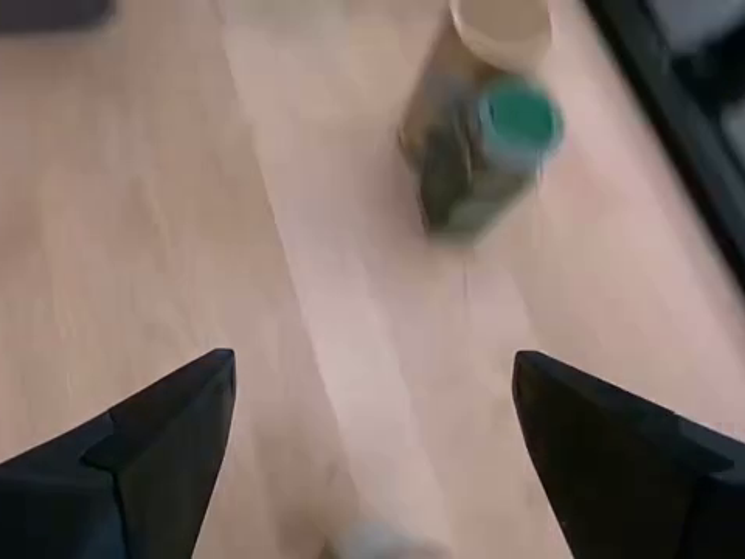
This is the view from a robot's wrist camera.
estimated width of the green lid ... 0.041m
the green-lidded spice jar near (495,140) width (real) ... 0.064m
est. distance the green lid near (519,111) to the green-lidded spice jar near (495,140) ... 0.020m
estimated depth of the green lid ... 0.242m
